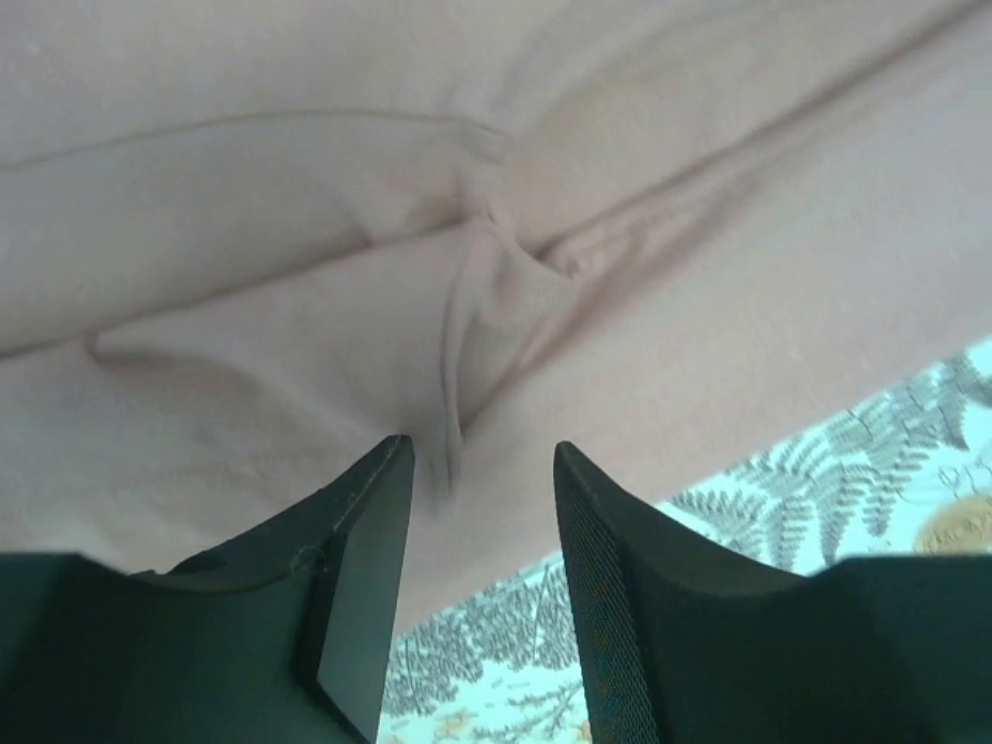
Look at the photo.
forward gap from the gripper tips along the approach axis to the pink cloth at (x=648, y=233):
0.056 meters
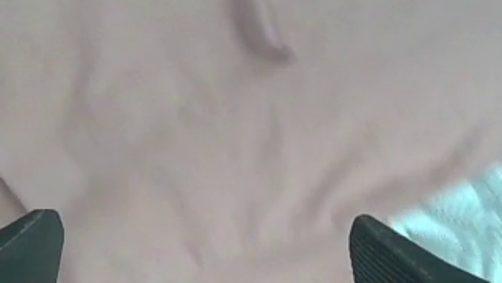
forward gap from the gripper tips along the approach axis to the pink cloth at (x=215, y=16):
0.167 meters
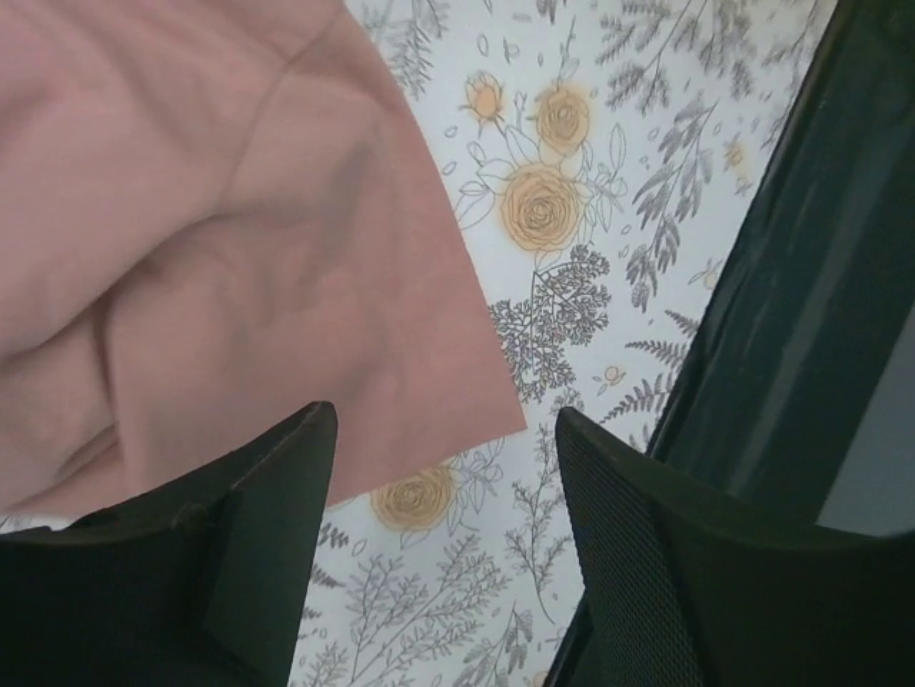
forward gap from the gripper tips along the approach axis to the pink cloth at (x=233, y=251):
0.074 meters
